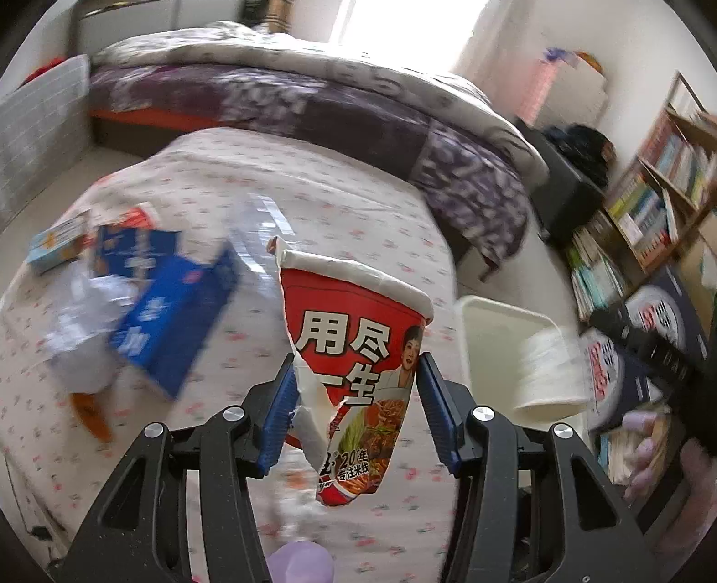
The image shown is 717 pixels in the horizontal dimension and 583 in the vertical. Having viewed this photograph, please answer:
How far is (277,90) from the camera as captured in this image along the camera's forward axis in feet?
1.56

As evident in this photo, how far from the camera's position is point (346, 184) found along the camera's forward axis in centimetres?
40.9

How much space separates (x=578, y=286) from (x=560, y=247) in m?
0.32

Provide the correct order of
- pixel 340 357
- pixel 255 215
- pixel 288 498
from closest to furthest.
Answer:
pixel 340 357
pixel 288 498
pixel 255 215

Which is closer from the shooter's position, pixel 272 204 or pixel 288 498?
pixel 288 498

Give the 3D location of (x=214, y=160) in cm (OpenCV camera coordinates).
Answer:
(-23.1, -20.9, 37.2)

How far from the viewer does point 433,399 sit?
0.09 metres

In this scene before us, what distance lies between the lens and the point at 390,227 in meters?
0.37

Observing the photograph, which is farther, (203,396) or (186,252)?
(186,252)

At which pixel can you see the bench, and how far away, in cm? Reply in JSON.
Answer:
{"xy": [342, 212], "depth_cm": 36.6}

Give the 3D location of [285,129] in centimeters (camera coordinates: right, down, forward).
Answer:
(-15.5, -34.5, 51.4)

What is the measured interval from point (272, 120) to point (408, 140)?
11.65 inches

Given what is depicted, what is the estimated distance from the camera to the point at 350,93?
0.50m

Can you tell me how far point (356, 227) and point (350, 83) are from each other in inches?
18.16

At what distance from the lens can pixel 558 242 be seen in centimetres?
108.7

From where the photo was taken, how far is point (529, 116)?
4.851ft

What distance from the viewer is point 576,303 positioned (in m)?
0.88

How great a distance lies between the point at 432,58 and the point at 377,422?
2.66 metres
